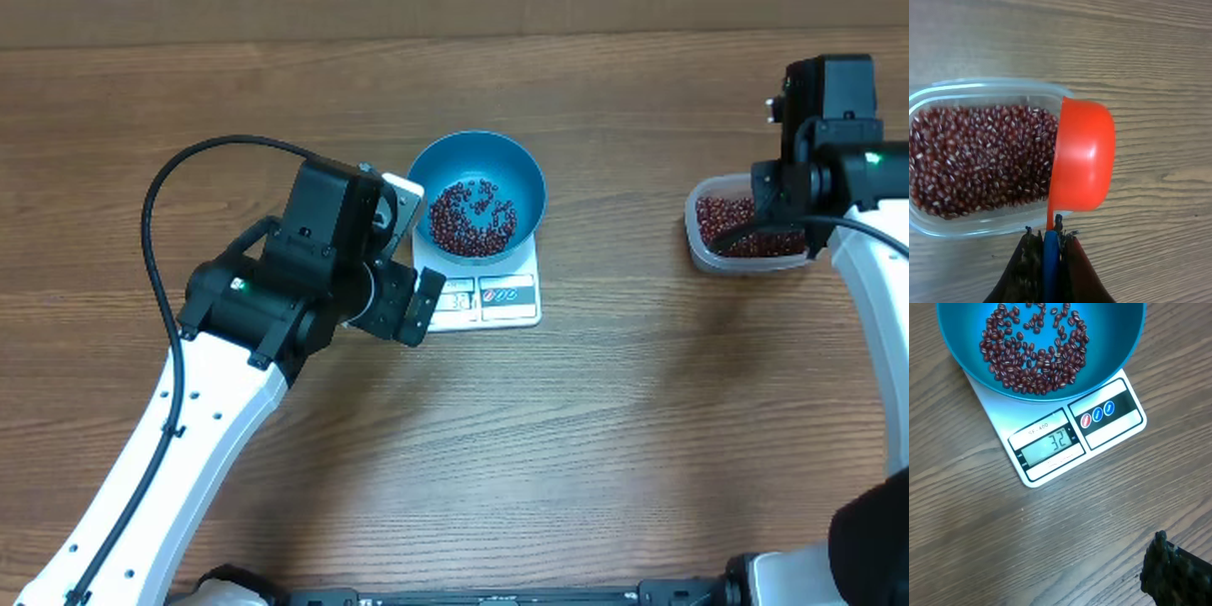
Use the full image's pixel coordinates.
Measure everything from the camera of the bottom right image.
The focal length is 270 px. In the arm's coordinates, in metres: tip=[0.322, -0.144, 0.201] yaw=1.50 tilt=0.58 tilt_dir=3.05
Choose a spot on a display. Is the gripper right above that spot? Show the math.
Display: at (1046, 443)
Spot straight below the gripper: (1017, 508)
Gap right in the image ≈ 0.030 m
Gap up in the image ≈ 0.070 m
Image right, in the arm's axes = (cos(yaw), sin(yaw)) = (cos(1.50), sin(1.50)) = (0.071, 0.997)
Image up, in the arm's axes = (-sin(yaw), cos(yaw)) = (-0.997, 0.071)
Move = gap right * image right + gap up * image up = 0.030 * (0.071, 0.997) + 0.070 * (-0.997, 0.071) = (-0.068, 0.035) m
Goal = tip + move = (0.322, -0.144) + (-0.068, 0.035) = (0.254, -0.109) m
Length of the move = sqrt((-0.068)^2 + 0.035^2) = 0.076 m
Lined up (within 0.02 m)? 0.076 >= 0.02, so no
